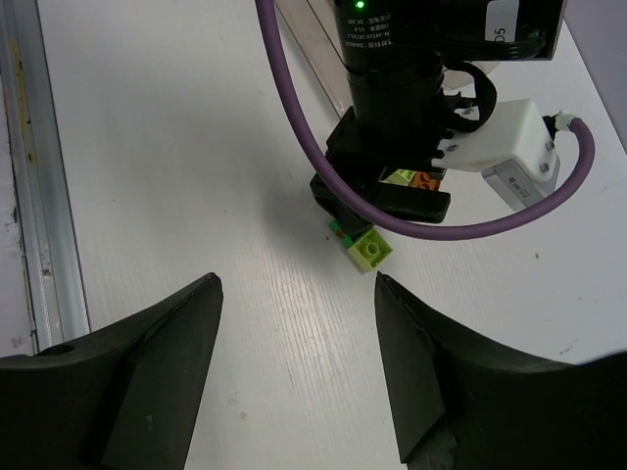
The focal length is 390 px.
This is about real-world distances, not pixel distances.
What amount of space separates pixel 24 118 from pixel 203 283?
0.35 m

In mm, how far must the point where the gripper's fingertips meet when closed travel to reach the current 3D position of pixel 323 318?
236

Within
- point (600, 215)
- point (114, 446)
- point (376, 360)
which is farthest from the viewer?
point (600, 215)

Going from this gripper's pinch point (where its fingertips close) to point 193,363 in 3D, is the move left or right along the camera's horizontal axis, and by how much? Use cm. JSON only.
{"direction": "left", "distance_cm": 3.0}

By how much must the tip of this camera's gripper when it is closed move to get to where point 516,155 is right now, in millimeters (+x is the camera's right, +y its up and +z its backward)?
(121, 65, -65)

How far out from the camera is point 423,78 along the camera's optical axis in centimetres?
22.6

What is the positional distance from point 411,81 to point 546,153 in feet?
0.30

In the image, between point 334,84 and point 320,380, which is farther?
point 334,84

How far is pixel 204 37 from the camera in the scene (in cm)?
42.5

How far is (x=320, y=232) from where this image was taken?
400 mm

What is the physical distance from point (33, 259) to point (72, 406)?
0.34 meters

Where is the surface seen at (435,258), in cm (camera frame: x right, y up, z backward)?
(13.4, -2.0, -42.3)

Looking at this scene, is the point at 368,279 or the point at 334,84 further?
the point at 334,84

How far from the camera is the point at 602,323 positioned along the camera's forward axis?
1.497ft

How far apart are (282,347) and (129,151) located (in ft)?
0.79

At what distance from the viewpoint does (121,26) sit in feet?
1.33

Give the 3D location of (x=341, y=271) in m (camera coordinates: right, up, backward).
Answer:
(0.028, -0.032, -0.394)

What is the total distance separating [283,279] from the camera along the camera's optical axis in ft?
1.24

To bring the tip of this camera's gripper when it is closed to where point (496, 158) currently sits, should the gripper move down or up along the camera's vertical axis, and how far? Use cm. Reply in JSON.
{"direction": "up", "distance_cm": 6.5}

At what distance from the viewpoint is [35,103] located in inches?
14.44

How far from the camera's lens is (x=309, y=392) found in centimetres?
35.6

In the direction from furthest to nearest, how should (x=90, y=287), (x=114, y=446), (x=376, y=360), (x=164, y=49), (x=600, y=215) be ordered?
1. (x=600, y=215)
2. (x=164, y=49)
3. (x=376, y=360)
4. (x=90, y=287)
5. (x=114, y=446)

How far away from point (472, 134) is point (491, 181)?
3.2 centimetres

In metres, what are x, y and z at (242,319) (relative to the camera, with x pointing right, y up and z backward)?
(-0.067, -0.074, -0.359)

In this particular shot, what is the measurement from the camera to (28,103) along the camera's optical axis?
36.5 centimetres

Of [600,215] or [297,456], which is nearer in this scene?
[297,456]

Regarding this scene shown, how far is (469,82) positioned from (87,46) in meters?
0.45
